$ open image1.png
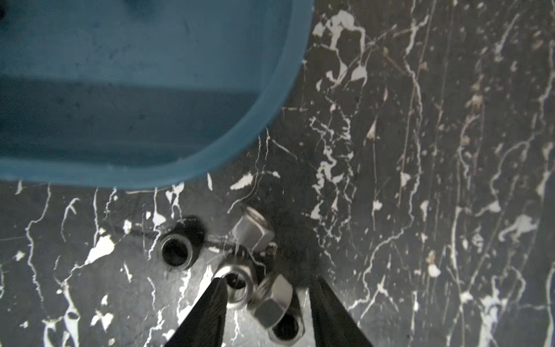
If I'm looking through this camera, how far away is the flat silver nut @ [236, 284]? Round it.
5 inches

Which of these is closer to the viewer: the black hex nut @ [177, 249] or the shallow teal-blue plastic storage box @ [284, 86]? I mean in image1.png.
the shallow teal-blue plastic storage box

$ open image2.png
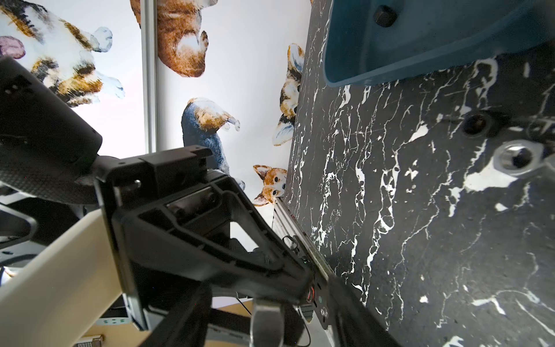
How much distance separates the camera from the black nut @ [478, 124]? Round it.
6 inches

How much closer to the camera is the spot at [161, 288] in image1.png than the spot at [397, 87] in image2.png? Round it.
5 inches

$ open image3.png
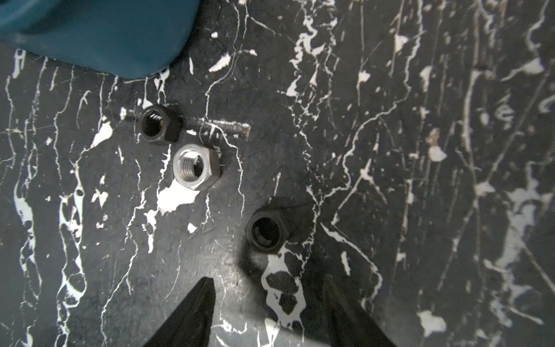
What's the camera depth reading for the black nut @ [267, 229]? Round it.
4 inches

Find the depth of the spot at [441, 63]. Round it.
4 inches

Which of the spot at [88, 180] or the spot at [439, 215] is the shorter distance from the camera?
the spot at [439, 215]

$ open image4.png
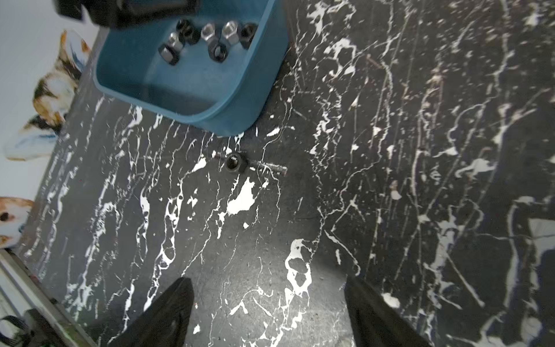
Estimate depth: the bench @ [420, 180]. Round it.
6 inches

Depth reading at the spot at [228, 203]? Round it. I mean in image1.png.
5 inches

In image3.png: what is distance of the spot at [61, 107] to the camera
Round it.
6 inches

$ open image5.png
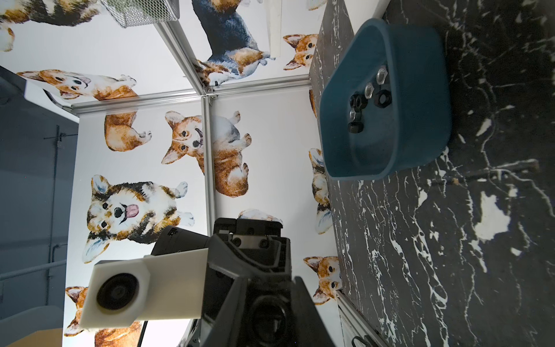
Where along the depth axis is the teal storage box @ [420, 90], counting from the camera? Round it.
7 inches

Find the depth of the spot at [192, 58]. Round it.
26 inches

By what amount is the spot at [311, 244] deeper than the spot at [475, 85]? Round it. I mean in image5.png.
20 inches

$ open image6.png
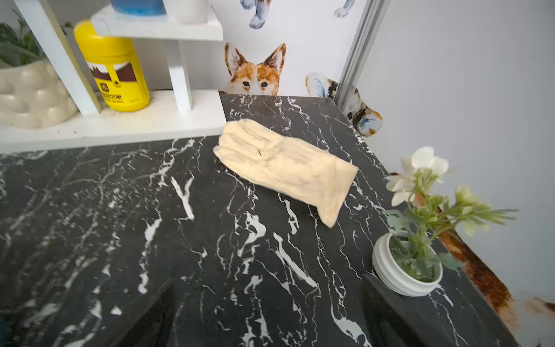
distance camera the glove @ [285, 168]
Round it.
13 inches

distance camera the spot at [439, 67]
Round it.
14 inches

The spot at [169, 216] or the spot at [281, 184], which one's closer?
the spot at [169, 216]

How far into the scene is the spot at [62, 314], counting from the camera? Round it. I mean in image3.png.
6 inches

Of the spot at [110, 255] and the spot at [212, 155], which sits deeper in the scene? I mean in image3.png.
the spot at [110, 255]

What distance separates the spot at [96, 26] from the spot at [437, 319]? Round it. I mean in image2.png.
33 inches

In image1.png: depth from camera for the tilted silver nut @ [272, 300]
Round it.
4 inches

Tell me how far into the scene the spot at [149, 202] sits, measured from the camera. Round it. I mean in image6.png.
10 inches

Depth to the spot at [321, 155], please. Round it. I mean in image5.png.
29 inches

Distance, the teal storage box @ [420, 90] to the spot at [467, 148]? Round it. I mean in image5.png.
3 inches

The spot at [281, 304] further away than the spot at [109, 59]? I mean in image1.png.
nope

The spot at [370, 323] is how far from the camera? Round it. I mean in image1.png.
5 inches

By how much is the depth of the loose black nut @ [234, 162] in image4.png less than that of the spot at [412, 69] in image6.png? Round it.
7 inches

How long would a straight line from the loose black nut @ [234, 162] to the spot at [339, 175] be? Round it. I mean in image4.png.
4 inches

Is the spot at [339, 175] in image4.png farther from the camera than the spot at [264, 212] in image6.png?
nope

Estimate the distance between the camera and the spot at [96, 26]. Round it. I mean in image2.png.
20 inches

